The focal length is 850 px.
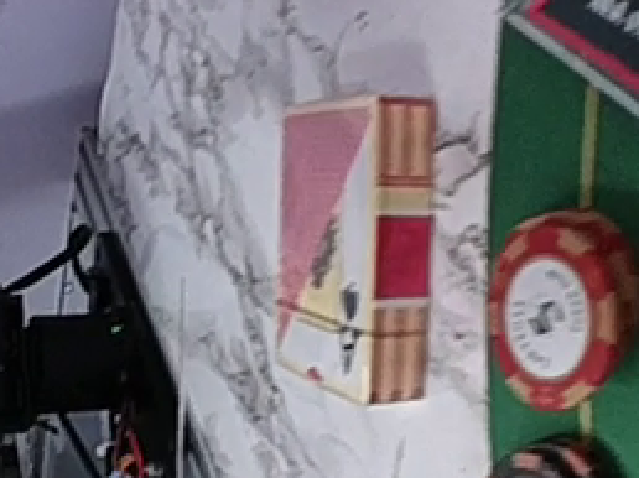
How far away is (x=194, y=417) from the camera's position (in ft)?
1.435

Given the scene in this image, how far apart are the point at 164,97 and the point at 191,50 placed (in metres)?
0.048

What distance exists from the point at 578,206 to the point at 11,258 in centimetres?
64.0

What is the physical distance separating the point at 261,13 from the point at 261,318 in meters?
0.130

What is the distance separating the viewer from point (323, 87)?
1.018 feet

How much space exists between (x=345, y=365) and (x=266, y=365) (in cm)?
10.7

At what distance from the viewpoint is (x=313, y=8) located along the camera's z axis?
0.314 m

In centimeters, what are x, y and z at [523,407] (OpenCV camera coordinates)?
(5.3, 4.3, 21.2)

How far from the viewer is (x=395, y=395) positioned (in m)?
0.251

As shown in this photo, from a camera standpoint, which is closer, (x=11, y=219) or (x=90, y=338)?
(x=90, y=338)

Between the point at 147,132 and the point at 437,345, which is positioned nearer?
the point at 437,345

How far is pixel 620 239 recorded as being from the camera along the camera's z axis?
182mm

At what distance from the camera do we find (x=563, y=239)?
7.01 inches

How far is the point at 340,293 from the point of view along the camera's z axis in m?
0.259

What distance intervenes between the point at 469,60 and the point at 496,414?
0.316 ft

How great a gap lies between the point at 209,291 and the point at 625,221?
0.266 metres

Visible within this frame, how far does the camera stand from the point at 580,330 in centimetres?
17.3

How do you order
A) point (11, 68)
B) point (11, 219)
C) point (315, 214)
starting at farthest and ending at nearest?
point (11, 219) > point (11, 68) > point (315, 214)

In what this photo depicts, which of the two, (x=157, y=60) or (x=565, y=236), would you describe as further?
(x=157, y=60)

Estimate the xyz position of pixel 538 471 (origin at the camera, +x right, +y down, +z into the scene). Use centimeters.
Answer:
(5.3, 5.4, 19.3)

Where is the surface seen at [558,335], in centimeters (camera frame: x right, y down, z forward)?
(5.2, 2.1, 18.0)

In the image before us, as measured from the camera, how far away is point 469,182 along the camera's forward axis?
0.776ft

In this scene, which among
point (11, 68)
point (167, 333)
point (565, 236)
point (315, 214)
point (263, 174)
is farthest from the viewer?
point (11, 68)
